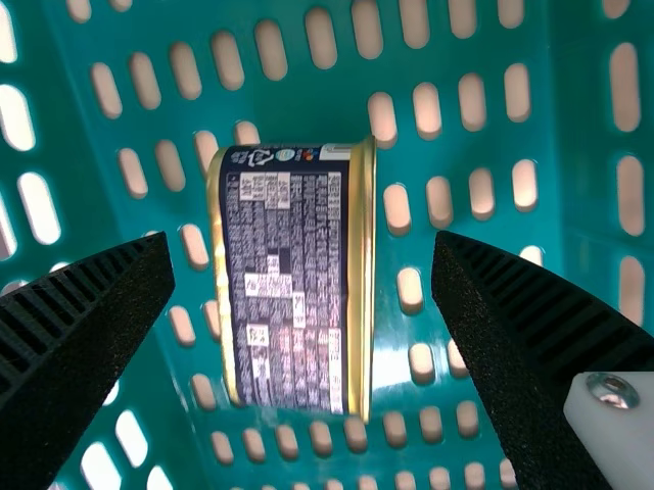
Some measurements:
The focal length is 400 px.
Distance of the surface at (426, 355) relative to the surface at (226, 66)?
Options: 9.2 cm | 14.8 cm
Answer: 14.8 cm
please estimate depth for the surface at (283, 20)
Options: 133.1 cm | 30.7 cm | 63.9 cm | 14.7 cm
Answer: 14.7 cm
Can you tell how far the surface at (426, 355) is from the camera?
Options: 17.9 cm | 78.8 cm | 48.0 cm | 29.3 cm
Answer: 17.9 cm
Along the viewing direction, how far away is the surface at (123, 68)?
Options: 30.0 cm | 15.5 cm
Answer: 15.5 cm
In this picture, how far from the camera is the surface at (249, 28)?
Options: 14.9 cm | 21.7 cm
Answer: 14.9 cm
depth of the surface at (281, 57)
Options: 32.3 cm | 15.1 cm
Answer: 15.1 cm
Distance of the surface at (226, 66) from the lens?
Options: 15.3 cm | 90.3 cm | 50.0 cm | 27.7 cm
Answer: 15.3 cm
